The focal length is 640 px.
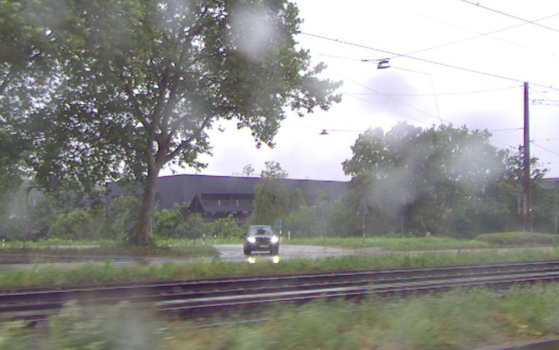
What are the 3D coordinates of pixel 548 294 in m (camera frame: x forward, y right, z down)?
(9.29, 3.45, 1.53)

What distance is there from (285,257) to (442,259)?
6252 millimetres

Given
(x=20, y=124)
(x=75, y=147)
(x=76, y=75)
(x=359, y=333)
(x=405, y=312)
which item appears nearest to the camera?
(x=359, y=333)

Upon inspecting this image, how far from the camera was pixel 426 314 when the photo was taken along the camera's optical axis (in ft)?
23.9

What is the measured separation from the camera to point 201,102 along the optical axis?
31.4 meters

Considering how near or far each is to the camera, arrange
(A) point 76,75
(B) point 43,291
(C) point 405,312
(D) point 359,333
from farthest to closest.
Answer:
1. (A) point 76,75
2. (B) point 43,291
3. (C) point 405,312
4. (D) point 359,333

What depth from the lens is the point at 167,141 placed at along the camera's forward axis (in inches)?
1394

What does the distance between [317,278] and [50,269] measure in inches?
217

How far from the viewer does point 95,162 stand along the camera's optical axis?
35.8 meters

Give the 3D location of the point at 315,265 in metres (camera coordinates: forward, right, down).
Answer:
(17.21, 0.87, 2.27)

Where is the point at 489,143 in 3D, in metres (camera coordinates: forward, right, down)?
(72.41, 20.99, -2.99)

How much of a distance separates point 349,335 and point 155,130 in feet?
91.3

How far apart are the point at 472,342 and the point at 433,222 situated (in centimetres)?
6435

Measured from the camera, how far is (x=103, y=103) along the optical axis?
29.9 meters

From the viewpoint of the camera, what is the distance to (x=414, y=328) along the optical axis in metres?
6.80

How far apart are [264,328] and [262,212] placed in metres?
70.9

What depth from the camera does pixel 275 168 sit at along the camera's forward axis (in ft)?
253

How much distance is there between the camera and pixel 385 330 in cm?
693

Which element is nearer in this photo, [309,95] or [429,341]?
[429,341]

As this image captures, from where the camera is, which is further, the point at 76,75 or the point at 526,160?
the point at 526,160

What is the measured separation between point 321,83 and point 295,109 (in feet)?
5.90

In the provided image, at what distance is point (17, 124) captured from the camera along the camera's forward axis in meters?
32.1

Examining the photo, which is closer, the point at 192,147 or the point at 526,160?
the point at 192,147
